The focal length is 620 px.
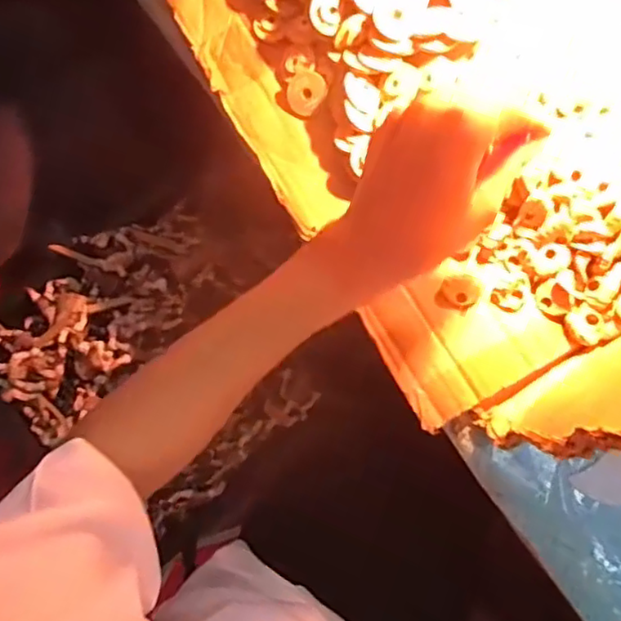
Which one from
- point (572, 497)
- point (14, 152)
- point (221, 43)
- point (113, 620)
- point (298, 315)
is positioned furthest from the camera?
point (14, 152)

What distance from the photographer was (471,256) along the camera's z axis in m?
0.39

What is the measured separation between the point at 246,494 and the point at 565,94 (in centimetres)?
45.0

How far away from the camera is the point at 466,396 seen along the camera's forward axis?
0.37 meters

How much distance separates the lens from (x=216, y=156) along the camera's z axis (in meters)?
0.64

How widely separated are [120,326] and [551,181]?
1.330 feet

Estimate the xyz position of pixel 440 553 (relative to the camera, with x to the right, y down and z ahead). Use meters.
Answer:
(0.120, 0.225, 0.570)

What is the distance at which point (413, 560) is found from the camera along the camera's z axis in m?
0.57

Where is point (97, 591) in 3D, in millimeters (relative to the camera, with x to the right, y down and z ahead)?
(-94, 123, 270)

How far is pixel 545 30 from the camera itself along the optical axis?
374mm

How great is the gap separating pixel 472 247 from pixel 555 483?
5.97 inches

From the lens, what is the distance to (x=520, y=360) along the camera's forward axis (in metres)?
0.38

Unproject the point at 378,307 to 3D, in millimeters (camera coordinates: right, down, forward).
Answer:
(43, -2, 386)

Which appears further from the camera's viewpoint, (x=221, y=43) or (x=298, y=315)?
(x=221, y=43)

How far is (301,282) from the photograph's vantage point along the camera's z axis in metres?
0.32

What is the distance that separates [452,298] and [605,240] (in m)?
0.10

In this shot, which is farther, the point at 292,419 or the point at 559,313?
the point at 292,419

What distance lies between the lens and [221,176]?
638mm

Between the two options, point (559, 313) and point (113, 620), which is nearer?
point (113, 620)

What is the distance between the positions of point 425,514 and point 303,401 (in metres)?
0.15

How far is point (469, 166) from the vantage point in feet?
0.89

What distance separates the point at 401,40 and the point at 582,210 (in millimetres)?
151

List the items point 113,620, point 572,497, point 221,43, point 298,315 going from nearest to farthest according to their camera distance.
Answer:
point 113,620 → point 298,315 → point 572,497 → point 221,43
